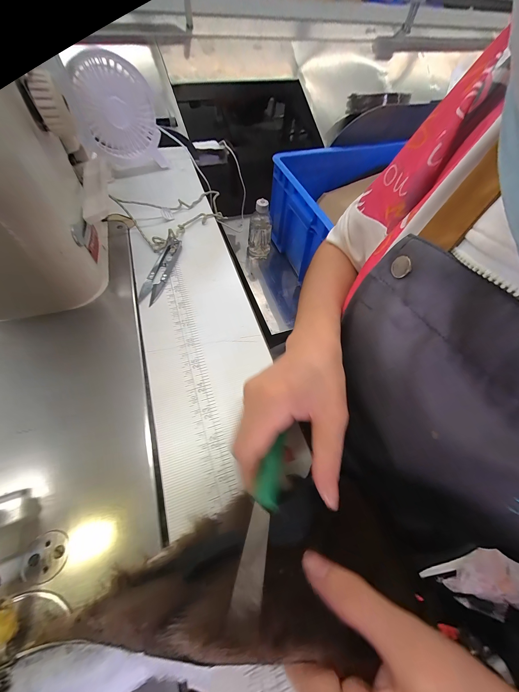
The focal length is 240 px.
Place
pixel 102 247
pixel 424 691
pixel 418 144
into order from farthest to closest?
pixel 102 247 > pixel 418 144 > pixel 424 691

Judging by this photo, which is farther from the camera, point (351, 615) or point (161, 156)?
point (161, 156)

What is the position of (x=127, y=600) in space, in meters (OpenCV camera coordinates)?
(-0.068, 0.131, 0.126)

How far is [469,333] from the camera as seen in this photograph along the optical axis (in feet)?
0.483

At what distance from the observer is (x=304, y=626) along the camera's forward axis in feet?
0.369

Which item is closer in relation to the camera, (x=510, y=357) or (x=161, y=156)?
(x=510, y=357)

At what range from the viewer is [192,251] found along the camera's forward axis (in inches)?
12.64

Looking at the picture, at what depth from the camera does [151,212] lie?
1.128 ft

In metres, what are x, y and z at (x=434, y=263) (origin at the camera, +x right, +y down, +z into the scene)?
(0.115, -0.054, 0.161)

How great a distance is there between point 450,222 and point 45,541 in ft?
1.127

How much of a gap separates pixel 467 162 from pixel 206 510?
0.297 m

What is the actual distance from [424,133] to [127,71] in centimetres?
38.7

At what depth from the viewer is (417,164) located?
0.669 ft

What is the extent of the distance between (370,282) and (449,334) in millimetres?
66

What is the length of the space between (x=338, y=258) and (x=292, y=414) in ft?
0.683

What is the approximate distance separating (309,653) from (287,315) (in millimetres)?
543

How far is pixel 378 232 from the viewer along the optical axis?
0.808ft

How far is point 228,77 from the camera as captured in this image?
63.8cm

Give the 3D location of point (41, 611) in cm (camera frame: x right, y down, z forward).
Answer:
(-13.2, 16.1, 14.9)

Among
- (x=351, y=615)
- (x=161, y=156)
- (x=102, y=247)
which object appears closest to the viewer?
(x=351, y=615)

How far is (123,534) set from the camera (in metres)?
0.238

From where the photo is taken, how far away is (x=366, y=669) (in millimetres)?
109

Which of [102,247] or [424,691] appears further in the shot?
[102,247]
